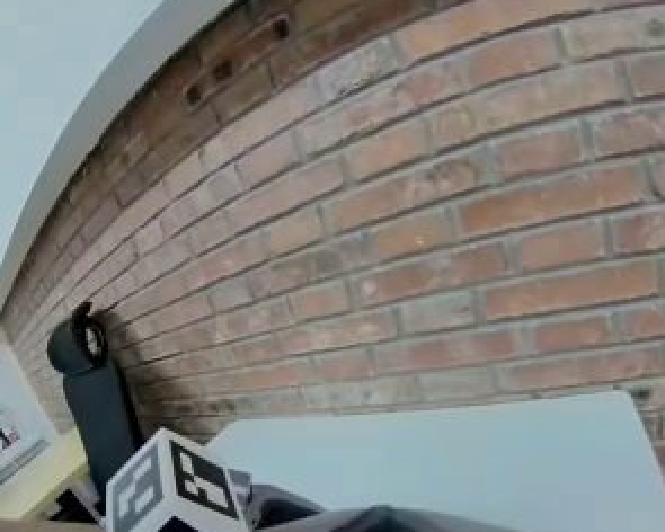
The depth at the spot at pixel (488,300) is 41 centimeters.
The z-distance from the camera to the spot at pixel (134,379) is 93 centimeters.
The spot at pixel (296,483) and the spot at pixel (179,82) are 68 centimeters apart.
From the viewpoint of this photo, the spot at pixel (179,82) is 58 centimeters away.
The depth of the spot at pixel (560,427) is 32 centimeters.
